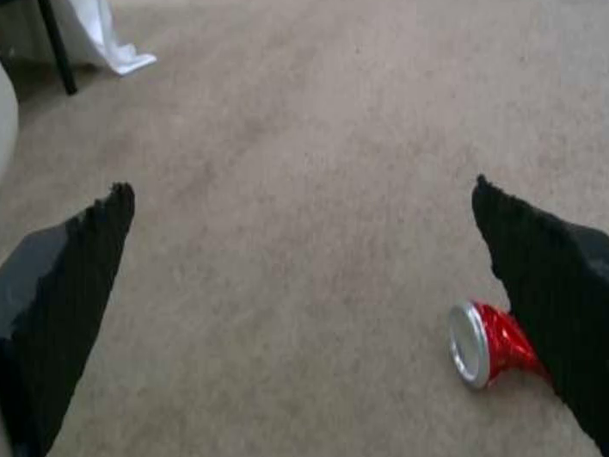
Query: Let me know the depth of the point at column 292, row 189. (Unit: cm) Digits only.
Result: 59.0
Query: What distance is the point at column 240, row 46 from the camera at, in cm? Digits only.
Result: 103.1
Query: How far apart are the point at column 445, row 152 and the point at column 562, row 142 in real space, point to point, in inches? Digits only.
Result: 5.9
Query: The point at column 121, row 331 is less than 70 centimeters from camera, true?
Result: yes
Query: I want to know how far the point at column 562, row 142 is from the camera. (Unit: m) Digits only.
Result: 0.589
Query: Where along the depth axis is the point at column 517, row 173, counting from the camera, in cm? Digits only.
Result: 55.7
